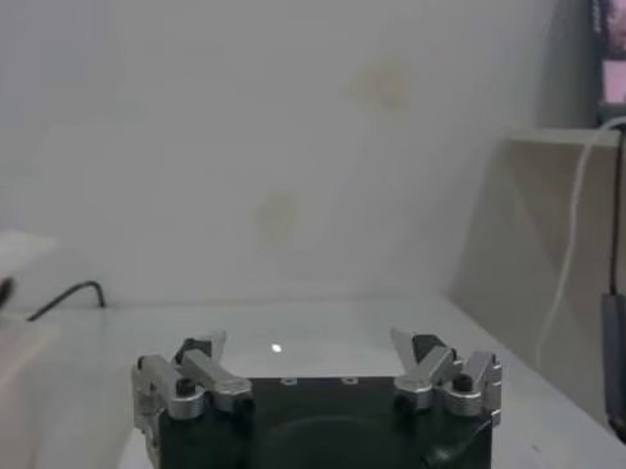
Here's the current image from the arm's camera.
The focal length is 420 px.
What's the camera's distance to the spot at pixel (154,57)?
[A] 549 mm
[B] 156 mm
[C] 293 mm
[D] 83 mm
[A] 549 mm
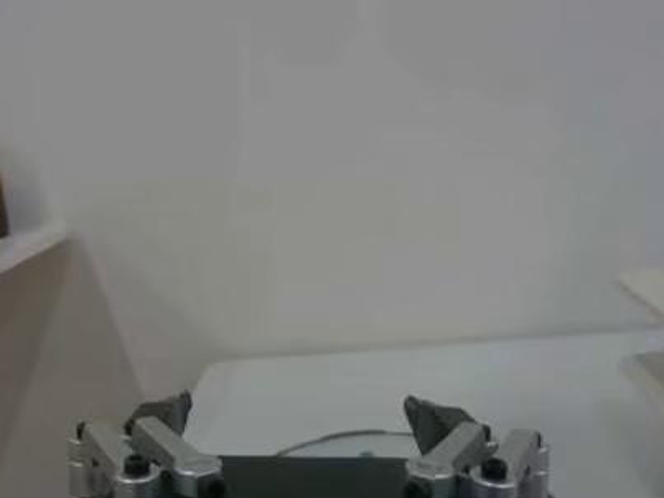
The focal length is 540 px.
What's the camera's distance to the spot at pixel (412,205)?
[A] 655 mm
[B] 369 mm
[A] 655 mm
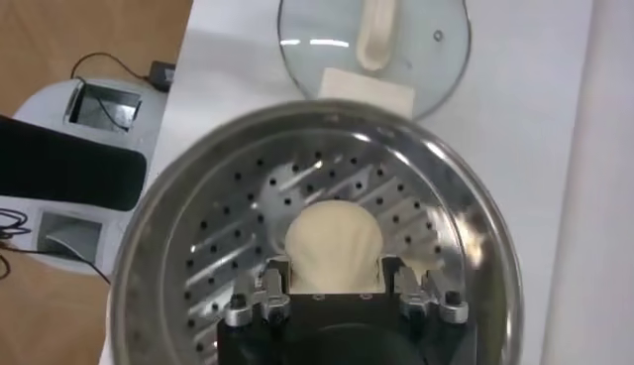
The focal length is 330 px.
What's the camera's distance to the spot at pixel (69,313)?
[A] 1105 mm
[B] 2025 mm
[A] 1105 mm
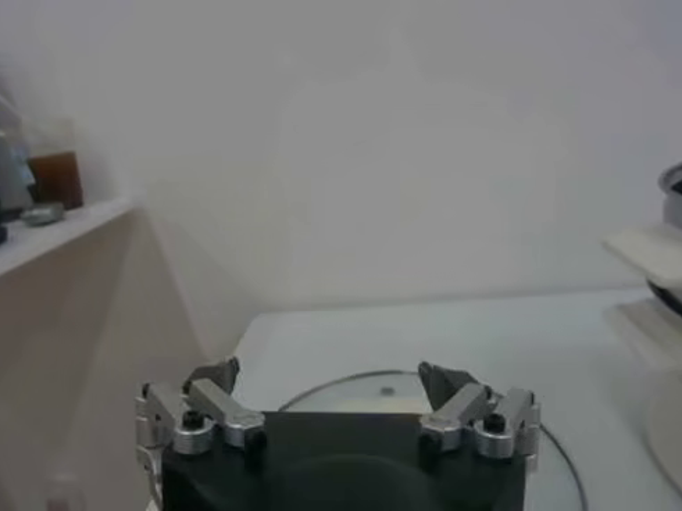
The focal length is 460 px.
What's the camera's distance to the spot at pixel (32,193)?
[A] 1011 mm
[B] 625 mm
[B] 625 mm
